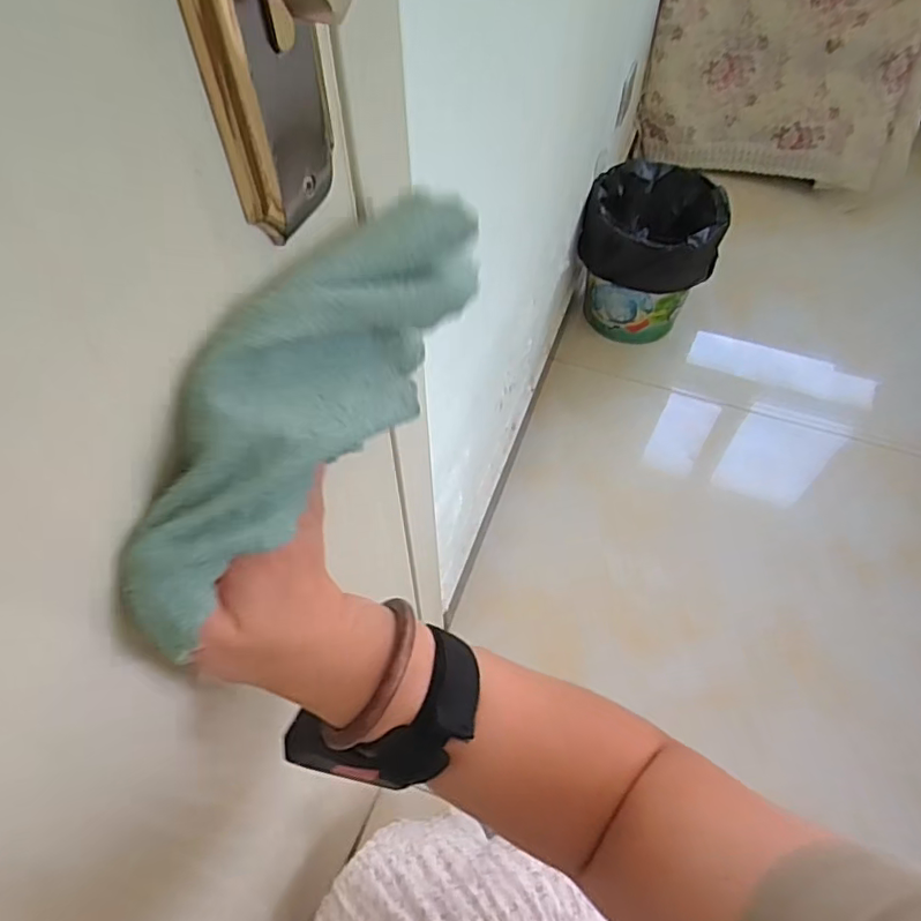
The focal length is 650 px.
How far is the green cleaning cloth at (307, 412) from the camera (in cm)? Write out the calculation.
Opposite edges: (471, 208), (118, 587)
True size: about 21.0 cm
Size in the image = sqrt((471 - 118)^2 + (587 - 208)^2) = 518 px
Distance from the camera = focal length * true size / size in the image = 650 * 21.0 / 518 = 26.4 cm
